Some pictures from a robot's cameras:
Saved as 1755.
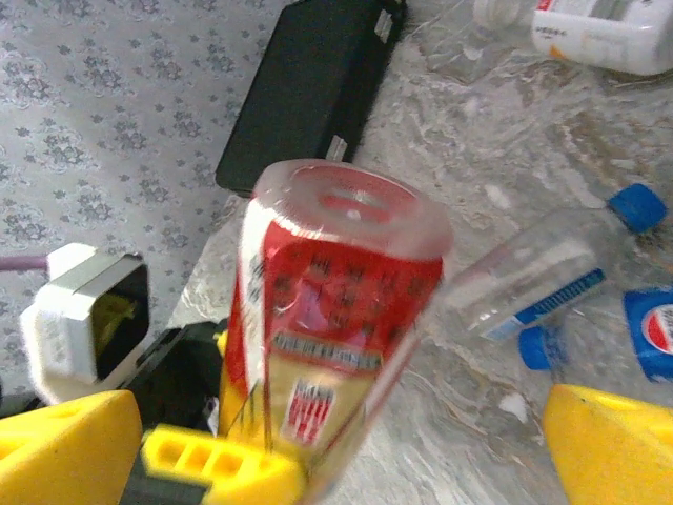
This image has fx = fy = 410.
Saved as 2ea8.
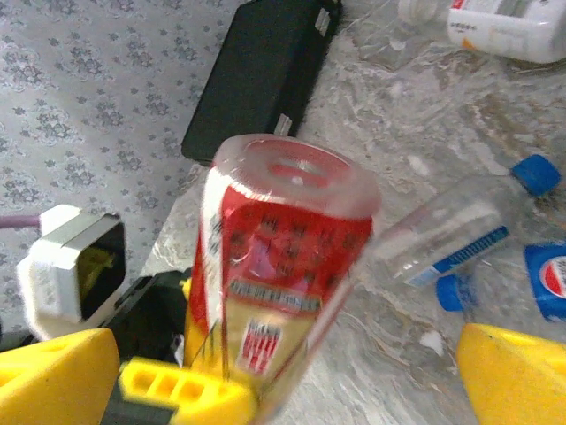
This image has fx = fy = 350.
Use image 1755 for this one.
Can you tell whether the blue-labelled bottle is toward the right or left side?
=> right
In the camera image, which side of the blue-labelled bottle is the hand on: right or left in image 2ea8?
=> left
